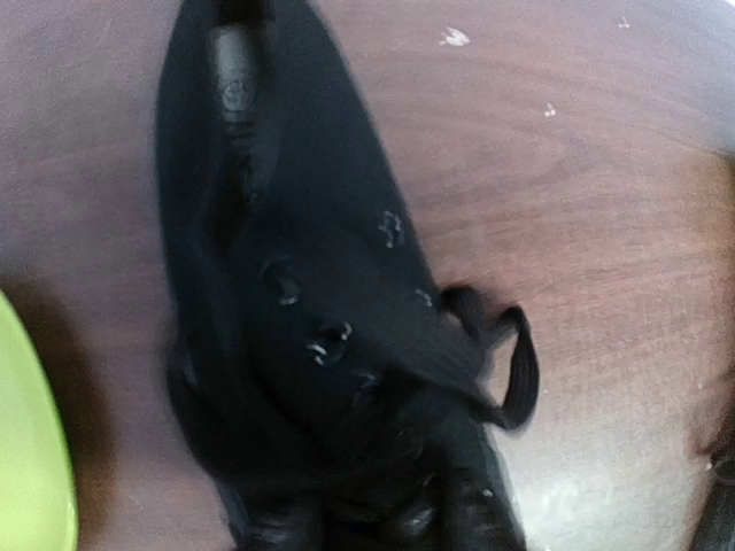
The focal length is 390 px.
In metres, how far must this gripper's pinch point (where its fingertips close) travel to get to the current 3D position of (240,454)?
0.05

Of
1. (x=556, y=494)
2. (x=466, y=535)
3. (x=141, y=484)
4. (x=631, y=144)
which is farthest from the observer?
(x=631, y=144)

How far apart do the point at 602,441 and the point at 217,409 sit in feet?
0.52

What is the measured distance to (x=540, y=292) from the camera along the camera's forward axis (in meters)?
0.14

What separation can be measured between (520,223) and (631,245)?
0.206 ft

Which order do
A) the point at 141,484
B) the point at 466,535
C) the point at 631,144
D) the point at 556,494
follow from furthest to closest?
the point at 631,144 → the point at 556,494 → the point at 141,484 → the point at 466,535

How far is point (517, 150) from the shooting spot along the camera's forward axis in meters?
0.15

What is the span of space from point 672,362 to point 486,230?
0.12 metres

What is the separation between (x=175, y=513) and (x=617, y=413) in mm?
188

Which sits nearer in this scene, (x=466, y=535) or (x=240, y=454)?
(x=466, y=535)

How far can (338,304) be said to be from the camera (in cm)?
12.2

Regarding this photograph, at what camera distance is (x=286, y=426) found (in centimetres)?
11.4

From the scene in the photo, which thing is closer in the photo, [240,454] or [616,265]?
[240,454]

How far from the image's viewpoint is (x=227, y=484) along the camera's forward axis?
0.379ft

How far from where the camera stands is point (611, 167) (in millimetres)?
157

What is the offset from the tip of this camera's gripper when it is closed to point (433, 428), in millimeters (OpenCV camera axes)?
(17, -8, 25)

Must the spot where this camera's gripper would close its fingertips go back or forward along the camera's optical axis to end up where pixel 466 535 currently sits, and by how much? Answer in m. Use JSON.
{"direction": "back", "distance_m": 0.029}

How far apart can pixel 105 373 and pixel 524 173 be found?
0.598ft

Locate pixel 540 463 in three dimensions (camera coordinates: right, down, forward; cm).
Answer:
(6.6, 7.2, 13.7)

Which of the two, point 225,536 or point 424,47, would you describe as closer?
point 225,536

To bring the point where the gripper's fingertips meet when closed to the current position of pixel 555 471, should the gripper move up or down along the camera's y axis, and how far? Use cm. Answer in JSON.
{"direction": "down", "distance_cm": 2.4}

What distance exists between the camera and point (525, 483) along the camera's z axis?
13.5 centimetres

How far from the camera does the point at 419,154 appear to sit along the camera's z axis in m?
0.14

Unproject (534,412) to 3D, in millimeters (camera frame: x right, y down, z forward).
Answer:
(62, 49, 139)

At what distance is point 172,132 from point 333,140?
0.06m

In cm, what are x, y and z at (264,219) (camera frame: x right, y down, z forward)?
(-3.8, -2.3, 12.4)

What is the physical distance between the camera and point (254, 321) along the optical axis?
0.12 meters
